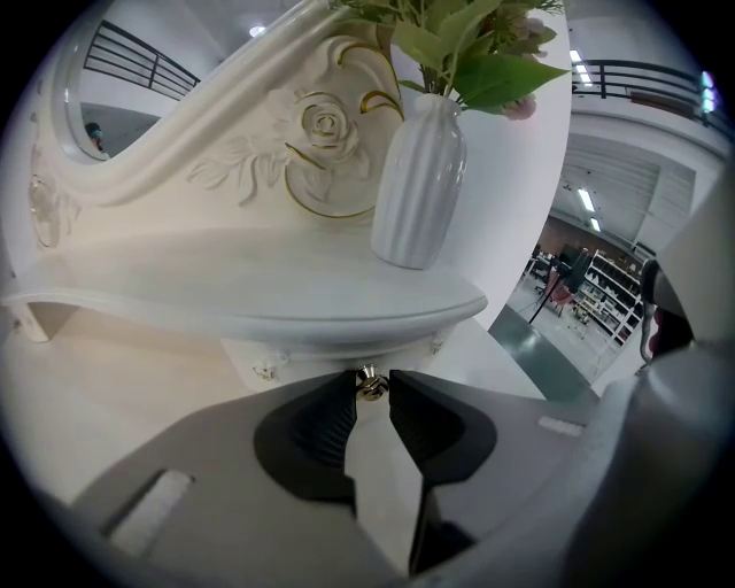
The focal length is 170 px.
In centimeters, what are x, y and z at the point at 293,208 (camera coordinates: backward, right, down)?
(-14.8, -7.4, -7.8)

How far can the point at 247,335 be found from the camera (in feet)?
0.205

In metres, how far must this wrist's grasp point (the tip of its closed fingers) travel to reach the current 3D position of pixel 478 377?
0.123

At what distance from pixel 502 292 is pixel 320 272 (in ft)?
1.960

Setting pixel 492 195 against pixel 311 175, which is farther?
pixel 492 195

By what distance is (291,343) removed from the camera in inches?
2.97

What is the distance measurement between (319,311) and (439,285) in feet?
0.276

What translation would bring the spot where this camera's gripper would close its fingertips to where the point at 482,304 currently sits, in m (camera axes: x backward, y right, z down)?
(-0.005, 0.074, -0.043)

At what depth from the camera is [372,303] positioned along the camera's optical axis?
8.6cm

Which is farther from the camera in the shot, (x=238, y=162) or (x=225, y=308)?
(x=238, y=162)

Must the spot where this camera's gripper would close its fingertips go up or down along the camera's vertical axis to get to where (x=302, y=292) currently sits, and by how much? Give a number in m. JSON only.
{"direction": "up", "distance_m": 0.053}

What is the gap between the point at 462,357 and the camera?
0.177 meters

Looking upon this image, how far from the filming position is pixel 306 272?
0.099 meters

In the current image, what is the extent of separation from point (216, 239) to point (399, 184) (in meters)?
0.159

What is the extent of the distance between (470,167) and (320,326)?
0.317 metres

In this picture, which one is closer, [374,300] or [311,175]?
[374,300]

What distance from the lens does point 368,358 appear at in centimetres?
10.0

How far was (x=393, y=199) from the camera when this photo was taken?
0.362 ft

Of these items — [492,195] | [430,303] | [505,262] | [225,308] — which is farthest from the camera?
[505,262]

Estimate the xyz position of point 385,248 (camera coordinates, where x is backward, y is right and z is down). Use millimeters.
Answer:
(-128, 10, -32)

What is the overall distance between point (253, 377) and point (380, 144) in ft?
0.732

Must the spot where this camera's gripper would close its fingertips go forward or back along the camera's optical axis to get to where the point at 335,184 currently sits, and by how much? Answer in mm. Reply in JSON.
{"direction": "forward", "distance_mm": 36}

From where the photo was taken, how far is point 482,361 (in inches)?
7.03

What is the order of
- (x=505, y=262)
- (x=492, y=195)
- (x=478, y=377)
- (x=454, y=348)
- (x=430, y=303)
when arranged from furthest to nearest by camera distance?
1. (x=505, y=262)
2. (x=492, y=195)
3. (x=454, y=348)
4. (x=478, y=377)
5. (x=430, y=303)

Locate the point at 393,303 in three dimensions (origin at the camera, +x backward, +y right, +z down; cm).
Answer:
(-8.9, 1.1, 0.7)

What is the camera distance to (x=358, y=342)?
84 mm

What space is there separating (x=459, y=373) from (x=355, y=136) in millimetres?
246
